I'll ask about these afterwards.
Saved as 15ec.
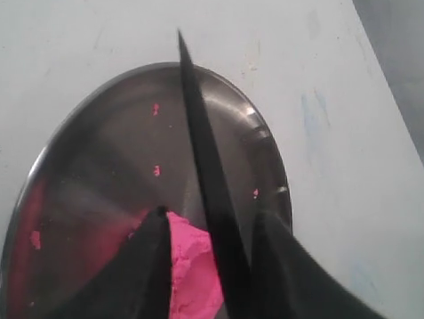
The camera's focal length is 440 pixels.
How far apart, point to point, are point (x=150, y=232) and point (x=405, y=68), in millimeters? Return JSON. {"value_mm": 714}
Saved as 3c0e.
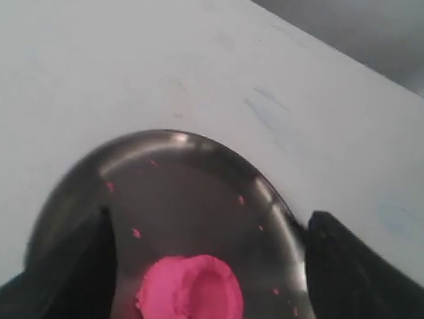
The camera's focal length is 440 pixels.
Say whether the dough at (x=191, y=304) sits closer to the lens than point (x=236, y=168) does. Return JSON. {"value": true}
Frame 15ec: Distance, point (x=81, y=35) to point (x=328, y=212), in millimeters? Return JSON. {"value_mm": 353}
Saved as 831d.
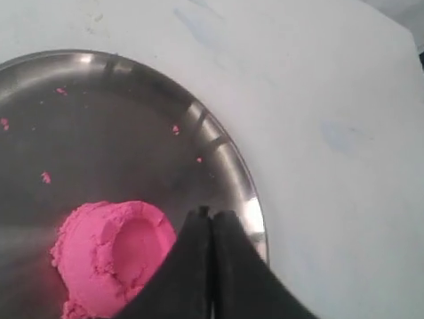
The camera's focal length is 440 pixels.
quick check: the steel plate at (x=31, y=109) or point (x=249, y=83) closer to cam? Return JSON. {"value": "steel plate at (x=31, y=109)"}
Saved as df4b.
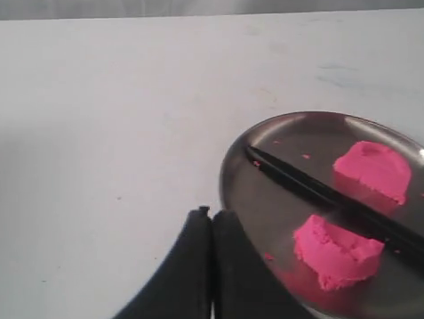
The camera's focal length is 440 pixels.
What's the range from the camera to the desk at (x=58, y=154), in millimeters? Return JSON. {"value_mm": 469}
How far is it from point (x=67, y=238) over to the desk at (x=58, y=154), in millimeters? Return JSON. {"value_mm": 111}
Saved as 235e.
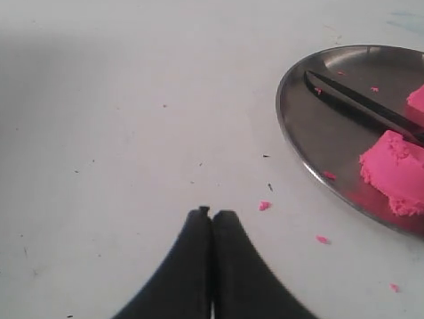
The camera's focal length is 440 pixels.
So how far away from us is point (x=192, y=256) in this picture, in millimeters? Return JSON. {"value_mm": 92}
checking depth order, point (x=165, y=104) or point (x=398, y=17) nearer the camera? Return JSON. {"value": "point (x=165, y=104)"}
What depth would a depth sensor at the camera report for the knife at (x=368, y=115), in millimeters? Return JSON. {"value_mm": 405}
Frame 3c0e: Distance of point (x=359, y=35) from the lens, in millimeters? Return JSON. {"value_mm": 776}
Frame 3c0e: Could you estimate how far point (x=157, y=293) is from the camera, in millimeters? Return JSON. {"value_mm": 316}
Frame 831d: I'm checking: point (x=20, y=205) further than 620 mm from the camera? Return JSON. {"value": false}
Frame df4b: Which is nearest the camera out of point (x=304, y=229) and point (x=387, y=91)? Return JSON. {"value": "point (x=304, y=229)"}
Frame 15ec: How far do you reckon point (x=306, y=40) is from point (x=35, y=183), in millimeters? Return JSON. {"value_mm": 354}
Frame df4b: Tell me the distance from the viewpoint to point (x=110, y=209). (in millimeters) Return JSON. {"value_mm": 421}
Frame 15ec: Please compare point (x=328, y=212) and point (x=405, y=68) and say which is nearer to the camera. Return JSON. {"value": "point (x=328, y=212)"}
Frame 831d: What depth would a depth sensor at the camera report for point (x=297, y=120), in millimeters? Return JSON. {"value_mm": 504}
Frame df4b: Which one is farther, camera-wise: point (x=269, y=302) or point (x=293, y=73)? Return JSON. {"value": "point (x=293, y=73)"}
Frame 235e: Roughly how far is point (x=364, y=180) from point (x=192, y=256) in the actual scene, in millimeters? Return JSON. {"value_mm": 276}
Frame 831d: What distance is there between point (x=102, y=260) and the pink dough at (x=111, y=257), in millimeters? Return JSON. {"value_mm": 6}
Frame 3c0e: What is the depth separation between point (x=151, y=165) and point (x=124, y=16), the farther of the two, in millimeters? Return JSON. {"value_mm": 78}
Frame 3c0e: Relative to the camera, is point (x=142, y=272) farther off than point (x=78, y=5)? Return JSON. {"value": false}
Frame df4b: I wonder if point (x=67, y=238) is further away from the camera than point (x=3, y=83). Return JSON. {"value": false}
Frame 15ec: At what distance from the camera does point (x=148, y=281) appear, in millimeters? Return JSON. {"value_mm": 84}
